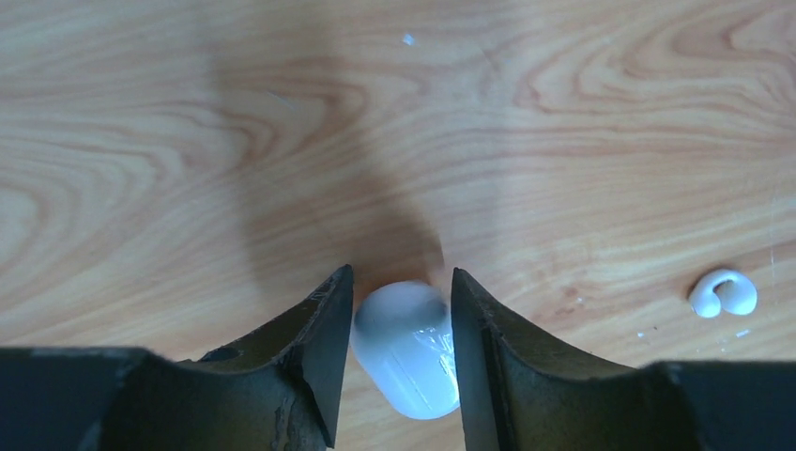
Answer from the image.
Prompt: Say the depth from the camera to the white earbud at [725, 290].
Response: Roughly 19 cm.

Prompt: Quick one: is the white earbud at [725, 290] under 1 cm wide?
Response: Nope.

